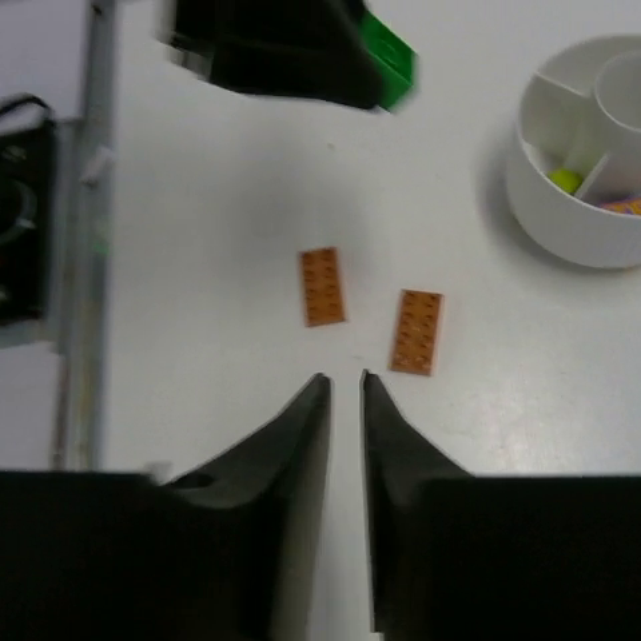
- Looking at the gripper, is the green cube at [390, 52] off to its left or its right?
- right
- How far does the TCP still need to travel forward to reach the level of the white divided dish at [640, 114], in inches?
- 10.4 inches
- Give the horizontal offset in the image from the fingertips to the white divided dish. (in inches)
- 7.6 inches to the right
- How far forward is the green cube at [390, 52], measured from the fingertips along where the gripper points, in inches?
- 7.7 inches
